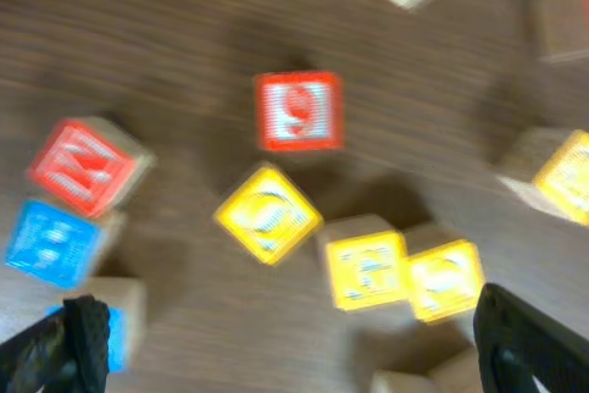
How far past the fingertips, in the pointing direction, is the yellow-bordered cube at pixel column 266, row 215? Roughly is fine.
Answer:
It's 0.07 m.
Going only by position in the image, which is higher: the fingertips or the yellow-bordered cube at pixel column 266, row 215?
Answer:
In the image, the yellow-bordered cube at pixel column 266, row 215 appears higher than the fingertips.
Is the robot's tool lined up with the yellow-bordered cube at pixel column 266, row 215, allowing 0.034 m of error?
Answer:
Yes.
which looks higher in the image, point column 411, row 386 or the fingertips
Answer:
In the image, the fingertips appear higher than point column 411, row 386.
